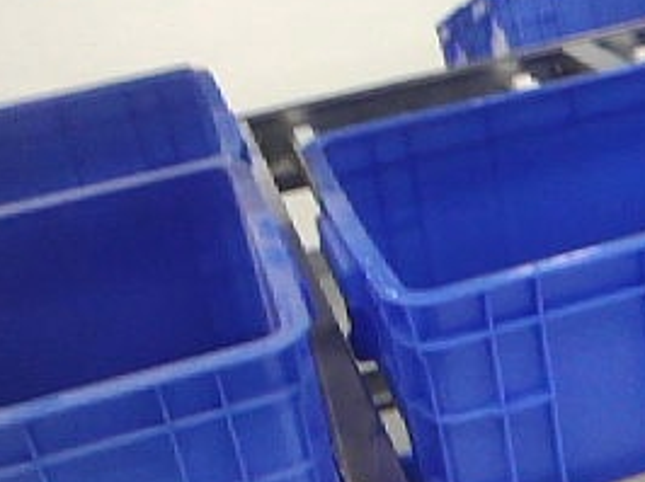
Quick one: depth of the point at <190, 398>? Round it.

The depth is 0.60 meters.

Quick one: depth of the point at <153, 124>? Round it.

The depth is 1.18 meters.

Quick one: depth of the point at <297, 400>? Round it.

The depth is 0.62 meters.

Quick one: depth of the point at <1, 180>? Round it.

The depth is 1.17 meters.

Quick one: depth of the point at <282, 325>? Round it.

The depth is 0.62 meters.

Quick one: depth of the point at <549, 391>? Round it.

The depth is 0.64 meters.

